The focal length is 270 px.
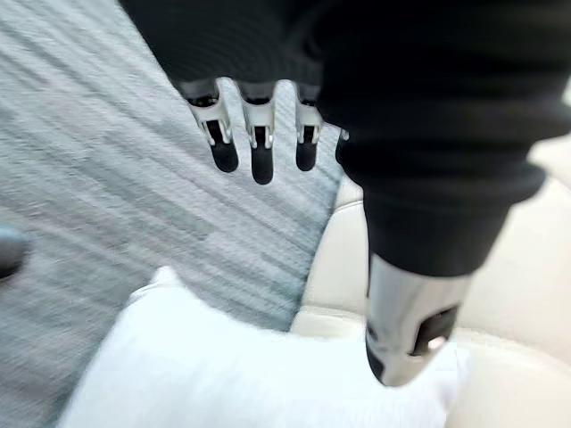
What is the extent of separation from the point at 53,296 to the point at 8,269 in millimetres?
53

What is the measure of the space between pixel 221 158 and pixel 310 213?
17.28 inches

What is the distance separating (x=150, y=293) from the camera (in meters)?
0.37

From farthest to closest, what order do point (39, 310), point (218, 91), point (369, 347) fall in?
point (39, 310) → point (218, 91) → point (369, 347)

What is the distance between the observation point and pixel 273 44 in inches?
2.39

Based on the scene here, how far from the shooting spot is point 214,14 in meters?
0.06

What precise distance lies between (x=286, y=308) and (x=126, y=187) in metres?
0.34

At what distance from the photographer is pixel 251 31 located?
0.06m

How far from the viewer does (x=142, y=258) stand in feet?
1.26

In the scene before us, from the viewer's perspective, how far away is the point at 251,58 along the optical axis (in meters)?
0.07

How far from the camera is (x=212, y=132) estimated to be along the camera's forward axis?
15.4 centimetres

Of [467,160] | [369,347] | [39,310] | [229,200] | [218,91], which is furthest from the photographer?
[229,200]

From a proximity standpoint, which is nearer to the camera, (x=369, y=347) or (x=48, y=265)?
(x=369, y=347)

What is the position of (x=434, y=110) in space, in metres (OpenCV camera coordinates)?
(0.025, -0.019, 0.047)

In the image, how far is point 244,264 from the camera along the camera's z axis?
48.5 centimetres

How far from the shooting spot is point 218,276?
1.480 feet

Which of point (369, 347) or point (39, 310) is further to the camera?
point (39, 310)

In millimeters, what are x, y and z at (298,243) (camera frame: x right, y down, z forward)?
(12, 49, 568)

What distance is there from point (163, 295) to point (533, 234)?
1.406ft

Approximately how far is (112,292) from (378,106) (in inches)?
16.27

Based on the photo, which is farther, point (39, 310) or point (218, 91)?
point (39, 310)

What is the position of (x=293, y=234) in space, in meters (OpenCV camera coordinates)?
(0.002, 0.029, 0.564)

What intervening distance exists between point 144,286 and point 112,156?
19.1cm
